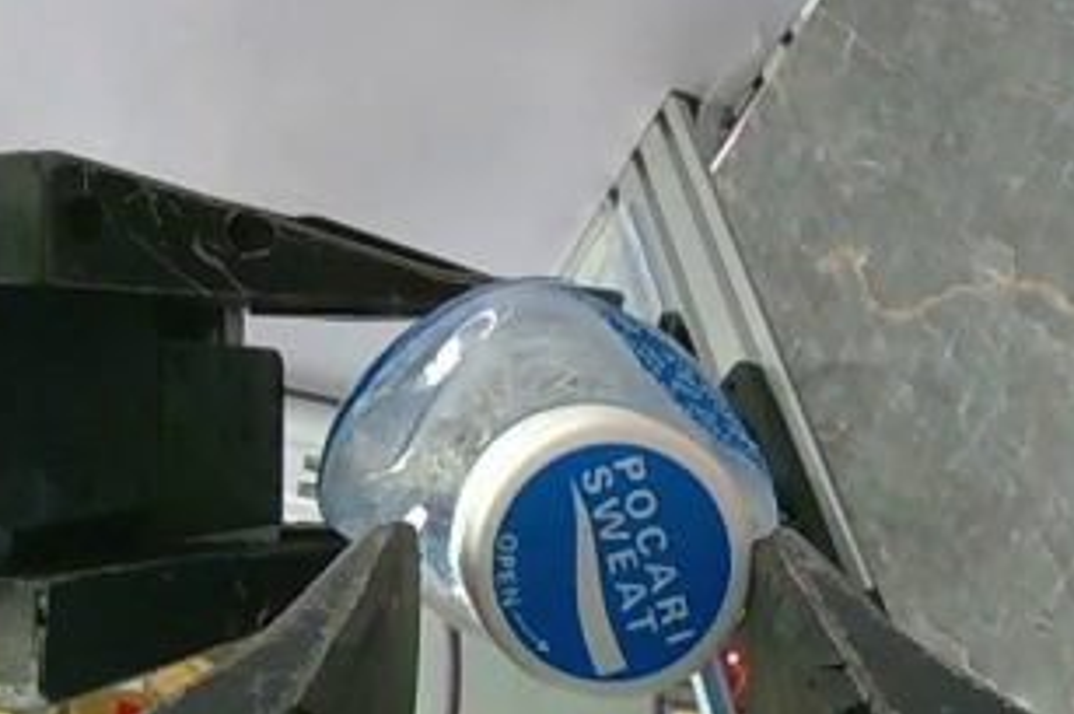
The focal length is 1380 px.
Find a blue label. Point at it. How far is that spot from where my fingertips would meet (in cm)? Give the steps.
Where the fingertips would meet: at (579, 552), depth: about 14.9 cm
Blue label: at (610, 558), depth: about 14.2 cm
Ahead = object depth - fingertip depth = 14.2 - 14.9 = -0.7 cm
Right of the fingertips: about 0.3 cm
Down from the fingertips: about 0.0 cm
Total distance = sqrt(ahead^2 + right^2 + down^2) = sqrt((-0.7)^2 + 0.3^2 + 0.0^2) = 0.8 cm
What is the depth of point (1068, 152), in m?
0.507
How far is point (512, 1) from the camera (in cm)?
74.0
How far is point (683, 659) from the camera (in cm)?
14.3
